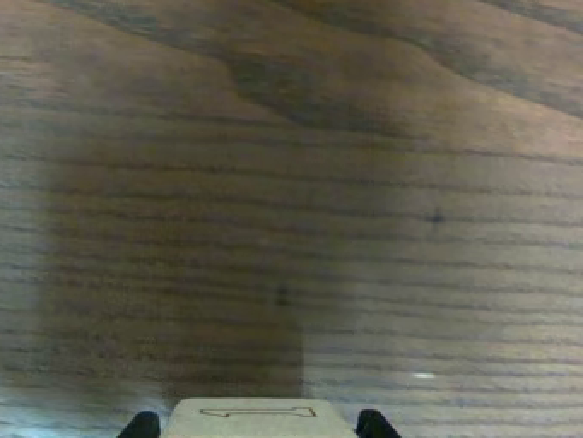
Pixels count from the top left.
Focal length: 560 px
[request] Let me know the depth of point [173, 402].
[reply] roughly 11 cm
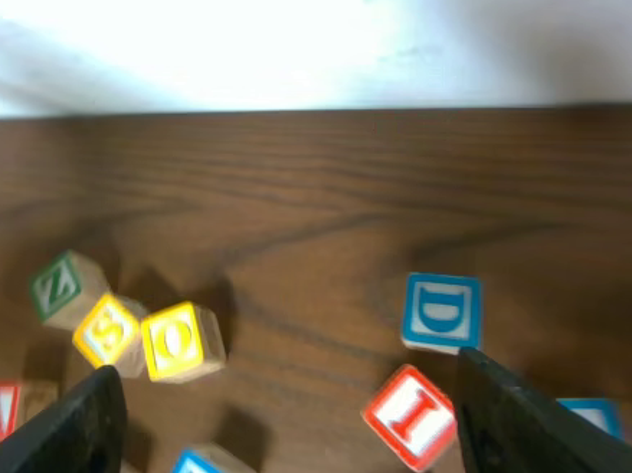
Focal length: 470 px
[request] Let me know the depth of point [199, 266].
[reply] roughly 27 cm
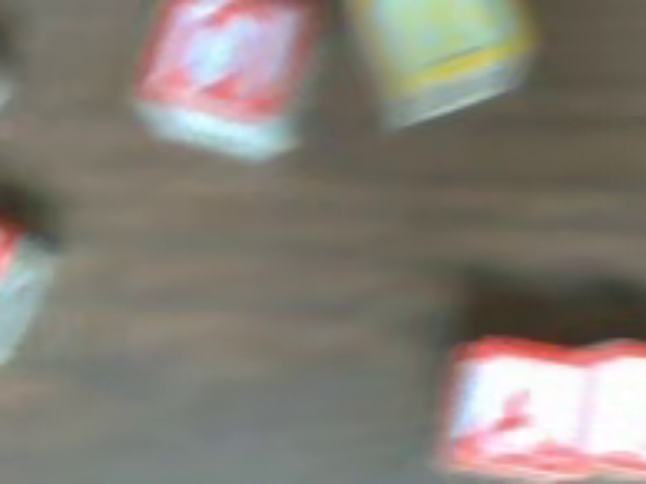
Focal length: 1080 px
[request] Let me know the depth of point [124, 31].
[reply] roughly 30 cm
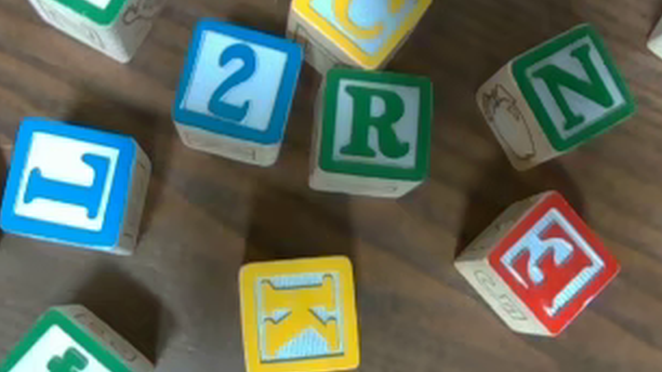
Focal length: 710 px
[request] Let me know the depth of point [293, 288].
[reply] roughly 18 cm
